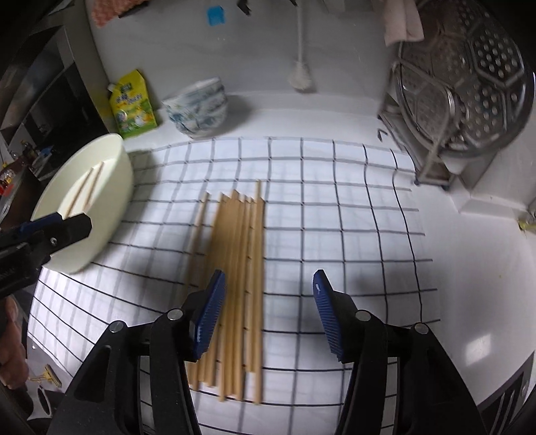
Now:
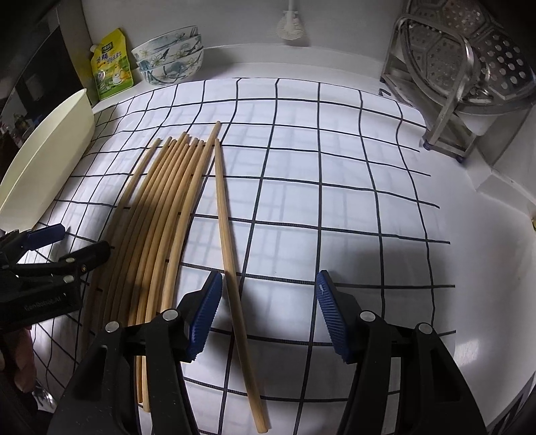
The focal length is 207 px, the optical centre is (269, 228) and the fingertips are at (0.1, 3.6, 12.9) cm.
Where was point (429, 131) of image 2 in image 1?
[418, 171]
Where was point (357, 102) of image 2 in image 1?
[363, 158]
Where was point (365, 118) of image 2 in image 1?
[369, 170]
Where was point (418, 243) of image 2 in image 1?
[408, 264]
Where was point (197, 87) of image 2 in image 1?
[233, 144]
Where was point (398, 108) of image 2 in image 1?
[393, 158]
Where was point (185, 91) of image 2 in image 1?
[222, 148]
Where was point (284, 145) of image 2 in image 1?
[313, 200]
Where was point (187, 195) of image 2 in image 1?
[251, 244]
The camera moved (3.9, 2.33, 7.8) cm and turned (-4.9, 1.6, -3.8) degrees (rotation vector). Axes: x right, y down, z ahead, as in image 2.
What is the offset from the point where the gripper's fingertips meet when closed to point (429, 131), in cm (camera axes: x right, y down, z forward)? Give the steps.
Same point in image 1: (418, 171)
Lens distortion: too large to triangulate
Estimated depth ≈ 17.7 cm
Right of the camera ≈ 20.0 cm
Down from the camera ≈ -12.1 cm
Offset = (right, down, depth) − fingertips = (20.0, -12.1, 17.7) − (0.1, 3.6, 12.9) = (19.9, -15.7, 4.8) cm
Between the fingers? no
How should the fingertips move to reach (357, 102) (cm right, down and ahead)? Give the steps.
Same point in image 1: (363, 158)
Lens distortion: too large to triangulate
Estimated depth ≈ 17.7 cm
Right of the camera ≈ 9.5 cm
Down from the camera ≈ -13.6 cm
Offset = (right, down, depth) − fingertips = (9.5, -13.6, 17.7) − (0.1, 3.6, 12.9) = (9.4, -17.2, 4.8) cm
Between the fingers? no
